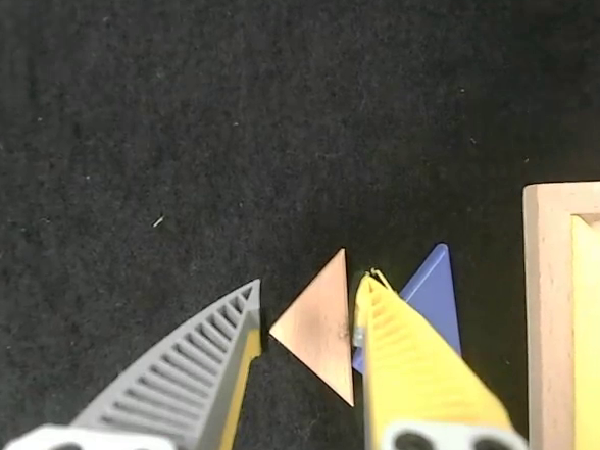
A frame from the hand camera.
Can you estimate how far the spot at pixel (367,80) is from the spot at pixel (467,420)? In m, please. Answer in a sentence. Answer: The distance is about 0.11 metres.
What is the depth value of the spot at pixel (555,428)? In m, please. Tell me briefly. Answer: Estimated at 0.14 metres.
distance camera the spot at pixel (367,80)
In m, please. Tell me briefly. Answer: 0.15 metres from the camera.
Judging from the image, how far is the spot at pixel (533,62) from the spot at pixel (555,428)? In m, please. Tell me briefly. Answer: 0.11 metres
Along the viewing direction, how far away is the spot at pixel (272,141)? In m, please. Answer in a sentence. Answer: Its depth is about 0.15 metres.
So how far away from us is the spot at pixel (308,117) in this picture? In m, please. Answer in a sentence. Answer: It's roughly 0.15 metres from the lens.
